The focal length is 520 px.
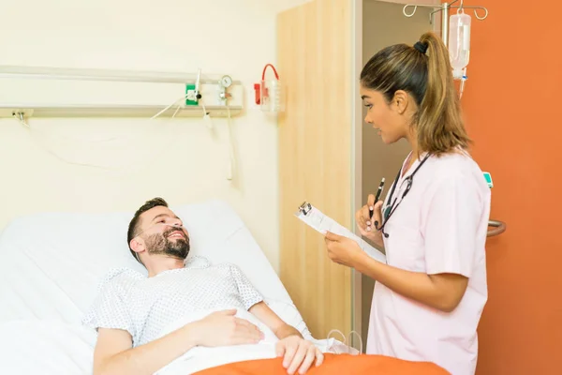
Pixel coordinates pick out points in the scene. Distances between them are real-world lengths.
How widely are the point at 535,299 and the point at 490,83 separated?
3.26 ft

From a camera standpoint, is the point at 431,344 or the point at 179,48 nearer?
the point at 431,344

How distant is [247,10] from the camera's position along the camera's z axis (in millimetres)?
2482

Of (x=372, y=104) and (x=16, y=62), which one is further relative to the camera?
(x=16, y=62)

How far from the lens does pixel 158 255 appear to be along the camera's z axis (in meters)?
1.86

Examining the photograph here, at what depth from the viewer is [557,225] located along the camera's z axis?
219cm

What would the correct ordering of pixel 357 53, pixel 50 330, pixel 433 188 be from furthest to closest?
1. pixel 357 53
2. pixel 50 330
3. pixel 433 188

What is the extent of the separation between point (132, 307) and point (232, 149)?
3.53 feet

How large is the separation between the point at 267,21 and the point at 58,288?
154 cm

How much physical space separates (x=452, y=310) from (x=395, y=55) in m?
0.72

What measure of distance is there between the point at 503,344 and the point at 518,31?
4.68 ft

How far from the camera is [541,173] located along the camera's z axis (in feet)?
7.33

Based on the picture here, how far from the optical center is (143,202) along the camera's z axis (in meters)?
2.34

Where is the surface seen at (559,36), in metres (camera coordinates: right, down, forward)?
(1.14, -0.62, 2.13)

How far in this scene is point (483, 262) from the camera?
1.46 metres

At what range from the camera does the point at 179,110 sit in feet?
7.66

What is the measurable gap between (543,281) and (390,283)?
3.91 ft

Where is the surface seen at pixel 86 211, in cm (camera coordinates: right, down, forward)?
(-83, 10, 222)

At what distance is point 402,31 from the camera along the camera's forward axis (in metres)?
2.31

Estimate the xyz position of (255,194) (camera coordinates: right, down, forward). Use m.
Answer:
(-0.13, 0.04, 2.61)

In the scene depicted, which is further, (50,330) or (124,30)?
(124,30)

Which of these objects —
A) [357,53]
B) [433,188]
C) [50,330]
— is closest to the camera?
[433,188]

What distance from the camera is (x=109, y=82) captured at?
7.14 feet
